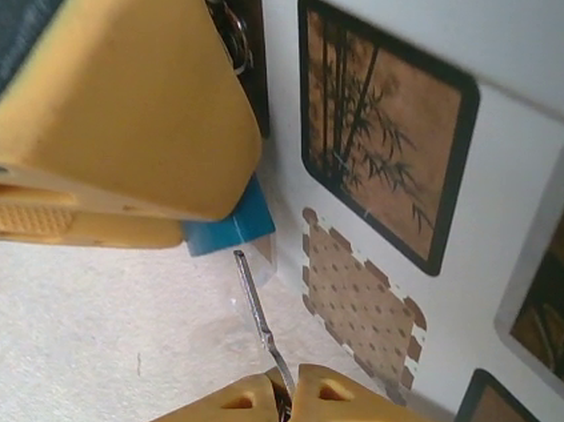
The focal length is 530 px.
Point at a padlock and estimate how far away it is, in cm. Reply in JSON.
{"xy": [243, 228], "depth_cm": 8.8}
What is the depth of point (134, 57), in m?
0.06
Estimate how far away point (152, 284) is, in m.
0.18
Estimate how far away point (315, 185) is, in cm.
9.2
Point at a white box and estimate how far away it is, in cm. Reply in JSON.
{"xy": [552, 53], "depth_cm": 4.3}
